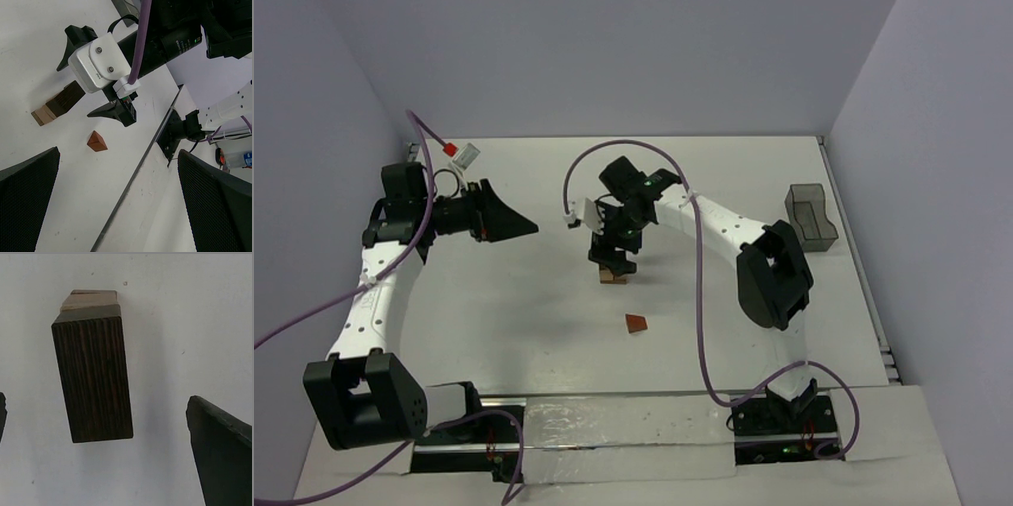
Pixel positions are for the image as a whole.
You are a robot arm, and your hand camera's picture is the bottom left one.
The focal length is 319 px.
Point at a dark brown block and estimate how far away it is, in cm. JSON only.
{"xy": [94, 372], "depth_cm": 14.1}
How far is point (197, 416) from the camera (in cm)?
13.2
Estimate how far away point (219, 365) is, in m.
0.232
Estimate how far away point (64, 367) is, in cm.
14.0
